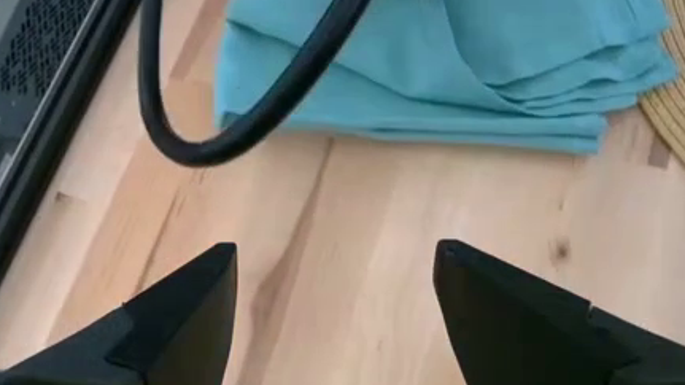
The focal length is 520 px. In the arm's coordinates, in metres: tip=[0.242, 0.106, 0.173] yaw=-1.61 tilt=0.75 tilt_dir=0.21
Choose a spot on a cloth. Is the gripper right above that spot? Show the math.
Cloth: pixel (498, 59)
Spot straight below the gripper: (392, 335)
Offset right in the image: about 0.074 m
Offset up in the image: about 0.155 m
Image right, in the arm's axes = (cos(yaw), sin(yaw)) = (cos(-1.61), sin(-1.61)) = (-0.039, -0.999)
Image up, in the arm's axes = (-sin(yaw), cos(yaw)) = (0.999, -0.039)
Move = offset right * image right + offset up * image up = 0.074 * (-0.039, -0.999) + 0.155 * (0.999, -0.039) = (0.152, -0.080) m
New position = tip + move = (0.242, 0.106) + (0.152, -0.080) = (0.394, 0.026) m
Length of the move = sqrt(0.152^2 + (-0.080)^2) = 0.172 m
Lined up (within 0.02 m)? 0.172 >= 0.02, so no
